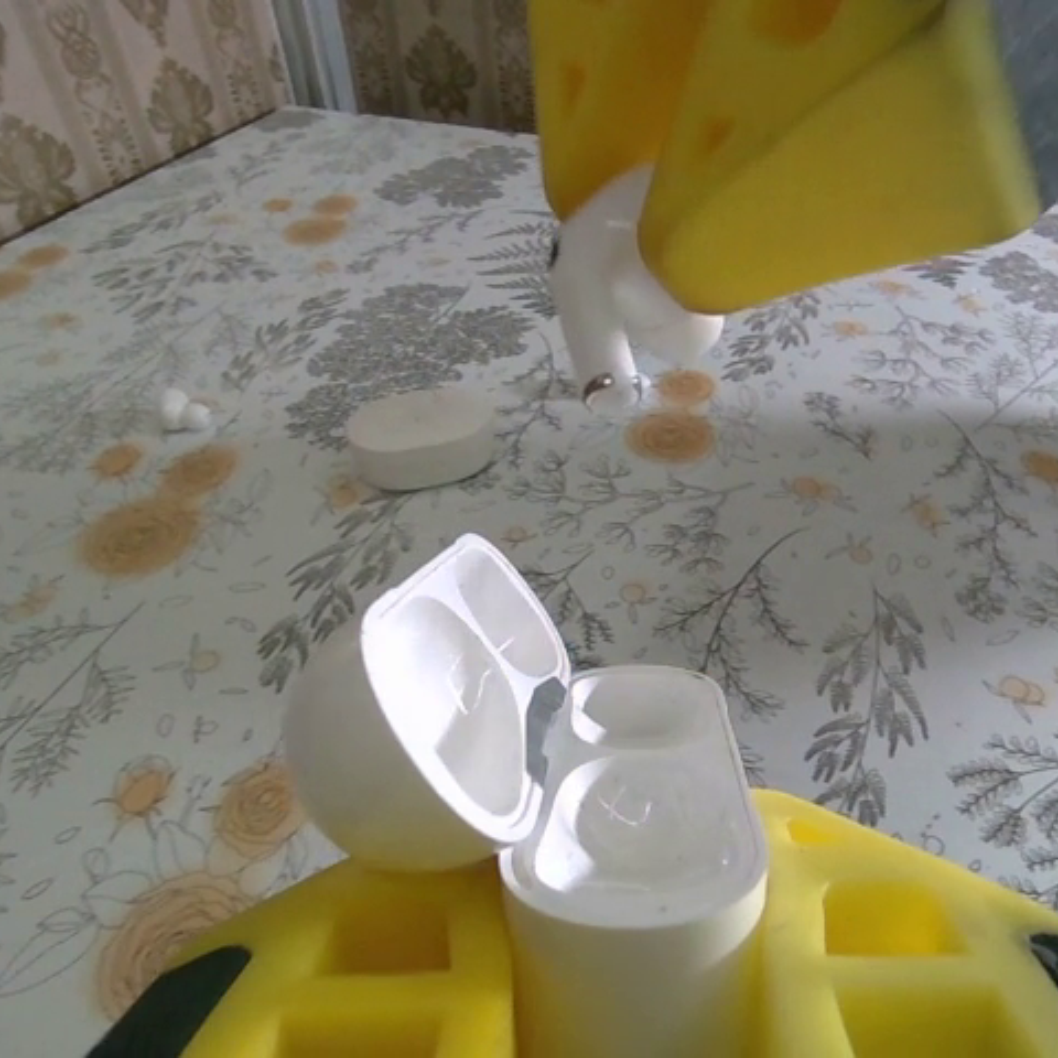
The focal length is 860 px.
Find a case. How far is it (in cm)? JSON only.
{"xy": [638, 847], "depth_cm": 6.7}
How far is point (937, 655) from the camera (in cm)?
29.2
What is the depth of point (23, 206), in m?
0.55
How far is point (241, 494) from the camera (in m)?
0.35
